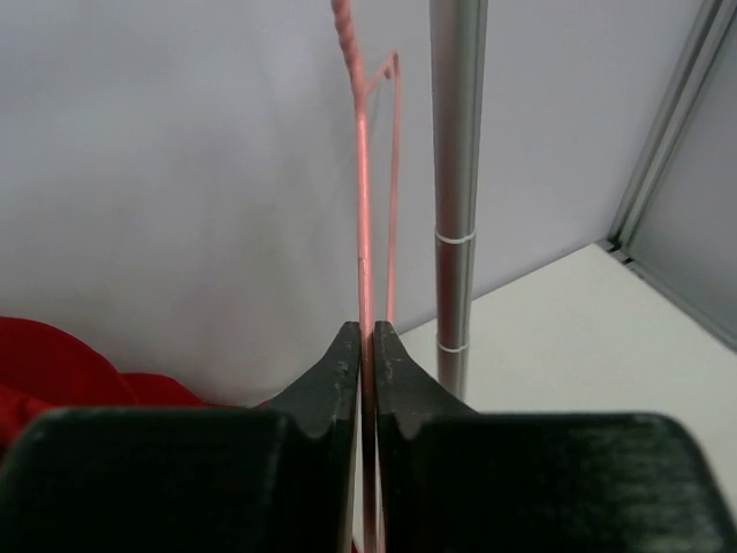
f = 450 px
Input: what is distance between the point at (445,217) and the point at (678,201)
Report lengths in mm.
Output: 575 millimeters
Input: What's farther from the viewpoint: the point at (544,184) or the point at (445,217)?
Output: the point at (544,184)
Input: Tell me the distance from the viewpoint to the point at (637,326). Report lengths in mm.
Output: 601 millimeters
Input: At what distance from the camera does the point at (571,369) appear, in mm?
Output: 568 millimeters
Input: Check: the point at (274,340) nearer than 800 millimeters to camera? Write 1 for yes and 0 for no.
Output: 1
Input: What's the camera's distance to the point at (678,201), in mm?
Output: 622 millimeters
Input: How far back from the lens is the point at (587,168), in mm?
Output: 585 millimeters
